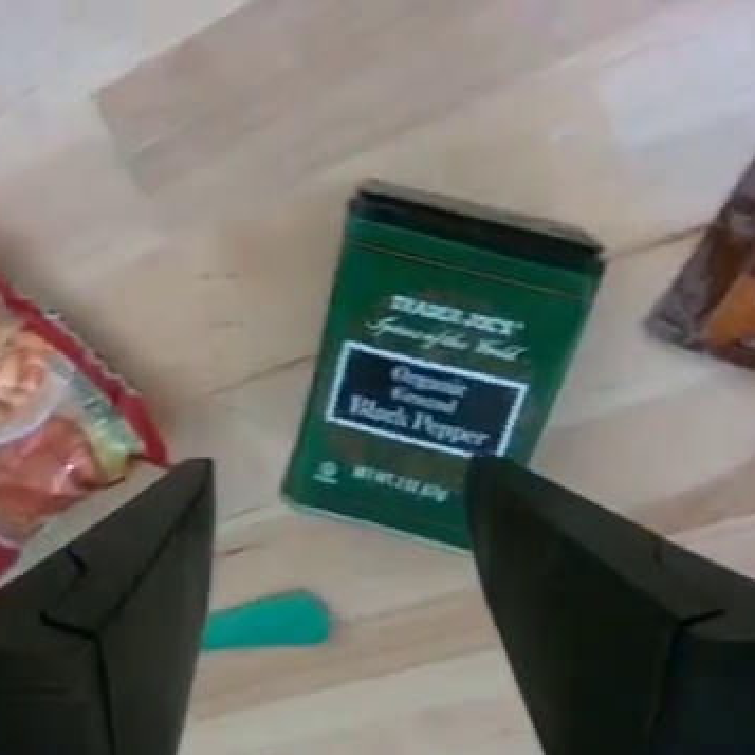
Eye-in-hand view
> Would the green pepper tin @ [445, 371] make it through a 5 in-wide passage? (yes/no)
Yes.
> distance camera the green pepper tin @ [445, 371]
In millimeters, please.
159 mm.
